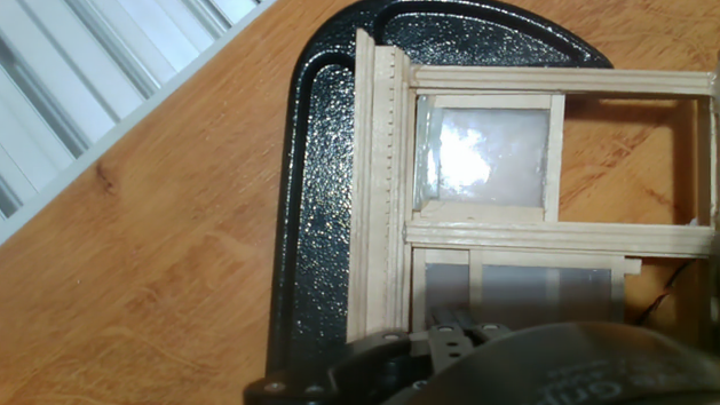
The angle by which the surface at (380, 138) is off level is 10 degrees.
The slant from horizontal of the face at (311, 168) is 3 degrees.
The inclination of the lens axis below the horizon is 83 degrees.
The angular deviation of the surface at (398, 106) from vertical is 54 degrees.
